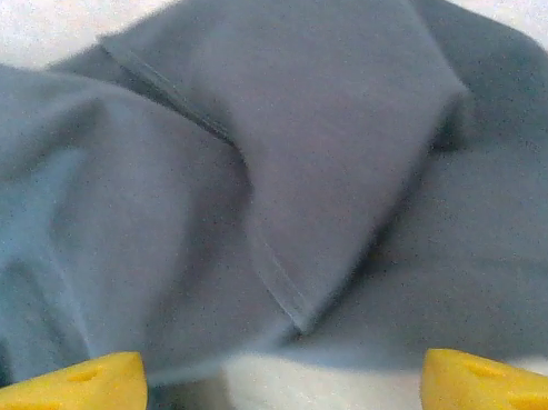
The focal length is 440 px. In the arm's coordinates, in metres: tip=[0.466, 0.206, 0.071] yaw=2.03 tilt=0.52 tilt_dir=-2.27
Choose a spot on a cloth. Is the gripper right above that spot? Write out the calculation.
Cloth: pixel (314, 166)
Going straight down, the gripper lands at: (316, 317)
Gap right in the image ≈ 0.006 m
Gap up in the image ≈ 0.045 m
Image right, in the arm's axes = (cos(yaw), sin(yaw)) = (cos(2.03), sin(2.03)) = (-0.443, 0.896)
Image up, in the arm's axes = (-sin(yaw), cos(yaw)) = (-0.896, -0.443)
Move = gap right · image right + gap up · image up = 0.006 · (-0.443, 0.896) + 0.045 · (-0.896, -0.443) = (-0.043, -0.015) m
New position = tip + move = (0.466, 0.206) + (-0.043, -0.015) = (0.423, 0.191) m
Distance to move = √((-0.043)² + (-0.015)²) = 0.046 m
Lined up (within 0.02 m)? 0.046 ≥ 0.02, so no
